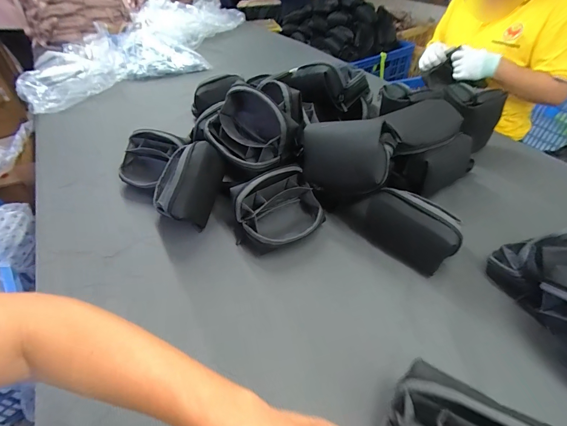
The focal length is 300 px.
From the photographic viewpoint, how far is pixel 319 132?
578 millimetres

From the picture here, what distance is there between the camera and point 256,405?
0.787 feet

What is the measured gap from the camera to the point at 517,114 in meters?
1.06

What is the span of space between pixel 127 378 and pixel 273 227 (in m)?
0.40

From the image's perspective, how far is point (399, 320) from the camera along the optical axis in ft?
1.61

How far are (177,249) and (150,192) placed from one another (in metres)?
0.19

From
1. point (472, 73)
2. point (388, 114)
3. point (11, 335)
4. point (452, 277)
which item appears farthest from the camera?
point (472, 73)

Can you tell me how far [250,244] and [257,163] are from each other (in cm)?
16.5

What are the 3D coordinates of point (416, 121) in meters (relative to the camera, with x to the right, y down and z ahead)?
(0.296, -0.203, 0.658)

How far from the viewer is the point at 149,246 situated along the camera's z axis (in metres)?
0.63

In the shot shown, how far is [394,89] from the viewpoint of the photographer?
71.8 centimetres

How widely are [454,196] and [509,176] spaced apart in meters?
0.20

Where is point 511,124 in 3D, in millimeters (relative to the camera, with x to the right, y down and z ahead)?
(844, -329, 1094)

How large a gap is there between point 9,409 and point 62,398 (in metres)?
1.03

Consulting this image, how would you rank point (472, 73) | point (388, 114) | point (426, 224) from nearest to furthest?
point (426, 224) < point (388, 114) < point (472, 73)

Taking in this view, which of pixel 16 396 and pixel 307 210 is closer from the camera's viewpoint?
pixel 307 210

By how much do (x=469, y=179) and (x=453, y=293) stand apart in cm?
31.1

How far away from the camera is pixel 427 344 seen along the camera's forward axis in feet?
1.51

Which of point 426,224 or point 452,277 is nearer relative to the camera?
point 426,224

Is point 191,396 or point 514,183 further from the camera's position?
point 514,183

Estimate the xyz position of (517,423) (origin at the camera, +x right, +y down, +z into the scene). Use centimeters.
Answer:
(22.1, 19.9, 28.0)

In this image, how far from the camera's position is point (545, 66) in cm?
91.3

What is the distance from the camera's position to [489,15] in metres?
0.95
